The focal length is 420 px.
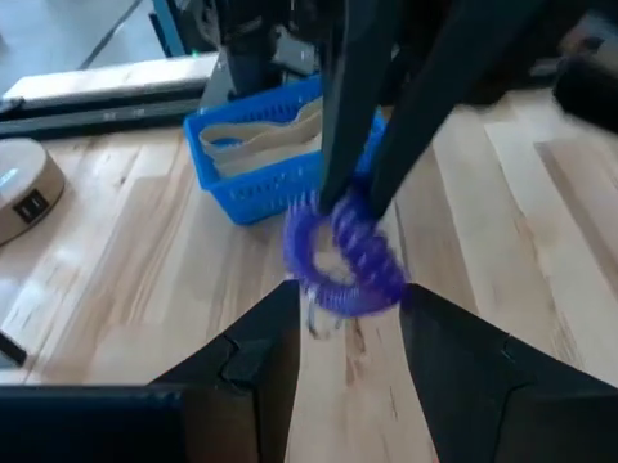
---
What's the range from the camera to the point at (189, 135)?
Approximately 15 inches.
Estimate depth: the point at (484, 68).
Approximately 4 inches.
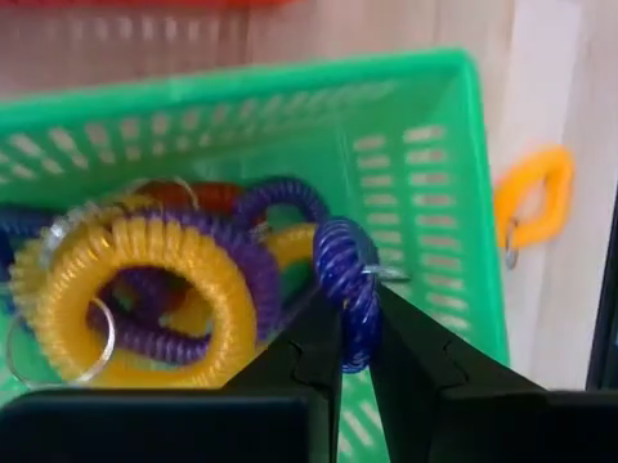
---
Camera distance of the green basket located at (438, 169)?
Approximately 5 inches.
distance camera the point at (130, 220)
Approximately 4 inches.
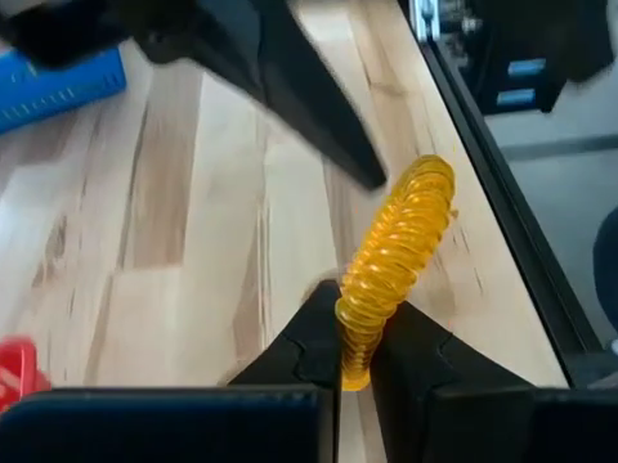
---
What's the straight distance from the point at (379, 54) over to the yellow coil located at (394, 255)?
Approximately 12 inches.
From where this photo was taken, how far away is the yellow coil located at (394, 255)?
Approximately 3 inches.
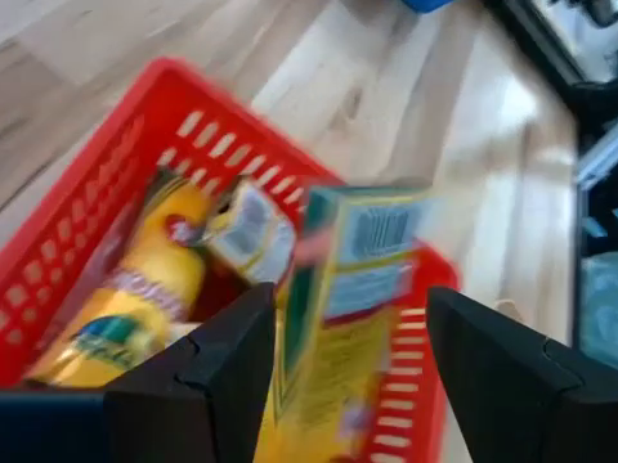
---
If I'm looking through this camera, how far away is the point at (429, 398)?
Approximately 6 inches.
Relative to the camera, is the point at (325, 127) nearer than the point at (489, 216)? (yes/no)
Yes.
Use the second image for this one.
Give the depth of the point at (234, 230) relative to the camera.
Approximately 4 inches.
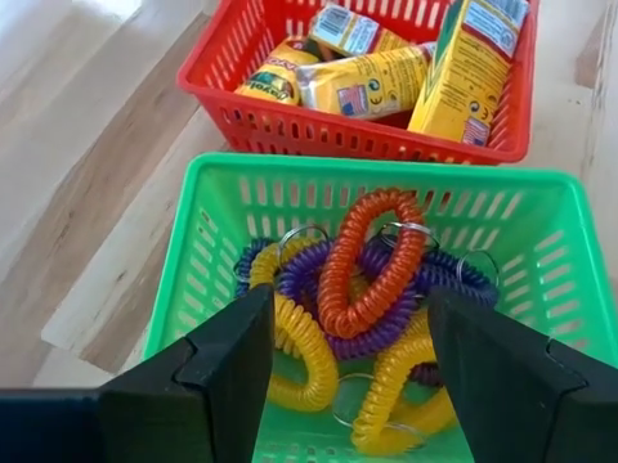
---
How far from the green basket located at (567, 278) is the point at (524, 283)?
Approximately 1 inch.
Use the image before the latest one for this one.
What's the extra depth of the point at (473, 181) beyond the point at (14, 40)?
Approximately 6 inches.
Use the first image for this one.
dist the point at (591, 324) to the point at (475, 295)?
Approximately 3 inches.
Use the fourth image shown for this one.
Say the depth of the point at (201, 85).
Approximately 6 inches.
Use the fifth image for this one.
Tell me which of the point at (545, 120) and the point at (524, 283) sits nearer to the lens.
The point at (524, 283).
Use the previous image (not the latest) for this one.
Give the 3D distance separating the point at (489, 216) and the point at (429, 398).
Approximately 8 inches.
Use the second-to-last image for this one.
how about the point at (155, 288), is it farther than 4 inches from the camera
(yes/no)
Yes.
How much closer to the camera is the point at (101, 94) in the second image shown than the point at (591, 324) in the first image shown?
7 inches.
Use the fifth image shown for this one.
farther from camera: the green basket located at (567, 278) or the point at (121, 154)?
The point at (121, 154).
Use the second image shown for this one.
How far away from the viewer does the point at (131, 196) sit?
Approximately 4 inches.
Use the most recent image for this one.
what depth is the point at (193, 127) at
Approximately 10 inches.
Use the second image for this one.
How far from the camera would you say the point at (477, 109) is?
Approximately 4 inches.
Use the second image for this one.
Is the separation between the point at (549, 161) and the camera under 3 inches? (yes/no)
No.
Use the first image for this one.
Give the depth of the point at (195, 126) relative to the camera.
Approximately 15 inches.
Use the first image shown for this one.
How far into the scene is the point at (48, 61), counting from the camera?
Approximately 103 inches.
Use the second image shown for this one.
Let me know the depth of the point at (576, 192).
Approximately 9 inches.
